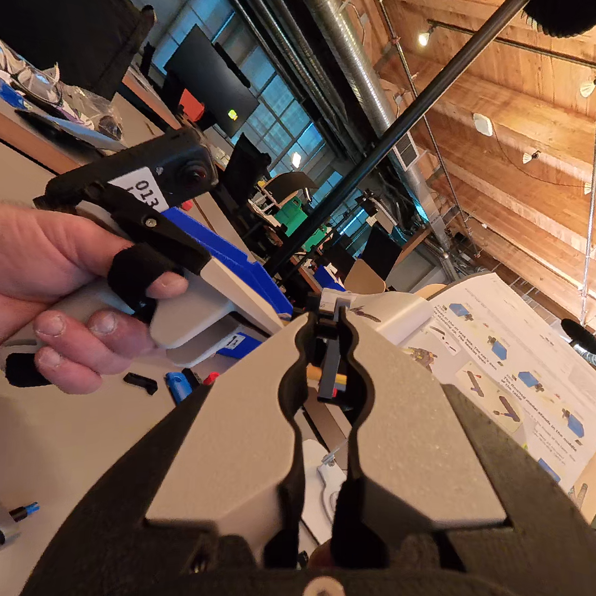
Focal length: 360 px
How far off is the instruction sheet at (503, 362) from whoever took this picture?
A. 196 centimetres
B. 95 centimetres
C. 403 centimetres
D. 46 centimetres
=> D.
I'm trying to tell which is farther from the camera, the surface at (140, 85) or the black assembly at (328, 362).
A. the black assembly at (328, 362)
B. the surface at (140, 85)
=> B.
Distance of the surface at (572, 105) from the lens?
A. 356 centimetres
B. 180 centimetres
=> A.
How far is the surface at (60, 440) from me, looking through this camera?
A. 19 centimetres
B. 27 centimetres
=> B.
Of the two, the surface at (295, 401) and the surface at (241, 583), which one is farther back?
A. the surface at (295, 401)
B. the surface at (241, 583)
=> A.
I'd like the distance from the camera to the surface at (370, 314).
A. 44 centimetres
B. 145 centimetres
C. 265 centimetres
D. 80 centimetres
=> A.
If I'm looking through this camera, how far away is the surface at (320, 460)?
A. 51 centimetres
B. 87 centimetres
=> A.
